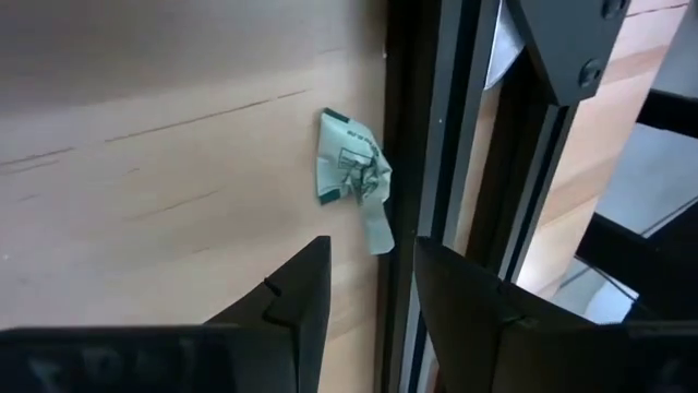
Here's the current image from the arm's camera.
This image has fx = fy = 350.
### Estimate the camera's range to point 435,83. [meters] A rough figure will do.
0.09 m

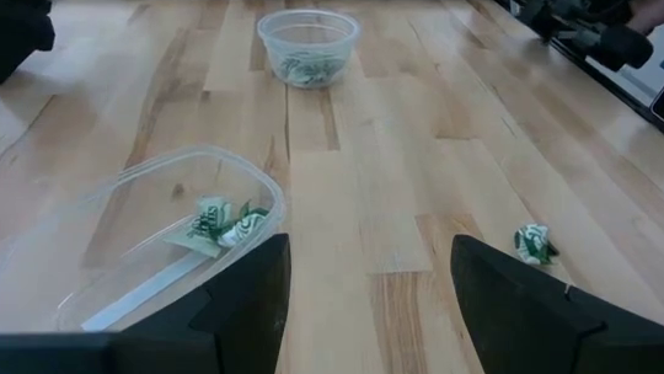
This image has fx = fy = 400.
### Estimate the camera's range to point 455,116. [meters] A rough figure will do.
0.39 m

